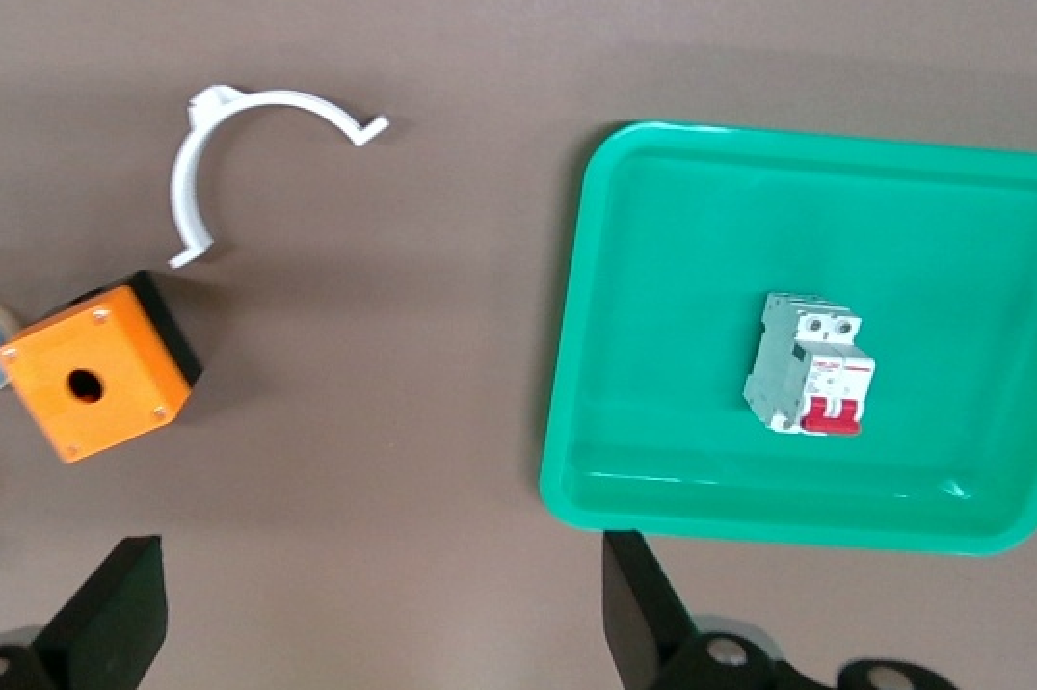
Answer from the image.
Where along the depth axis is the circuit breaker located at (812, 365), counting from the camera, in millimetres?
407 mm, roughly.
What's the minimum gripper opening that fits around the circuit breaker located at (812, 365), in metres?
Somewhere near 0.066 m.
